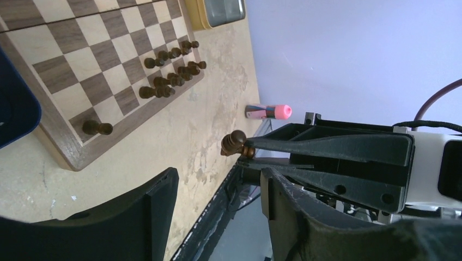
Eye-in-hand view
1. Where does the dark blue tray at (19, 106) sit, left or right, with respect to the gripper?
left
2. What is the forward (approach-axis) distance from the jaw tips to the dark blue tray in centimeters?
7.5cm
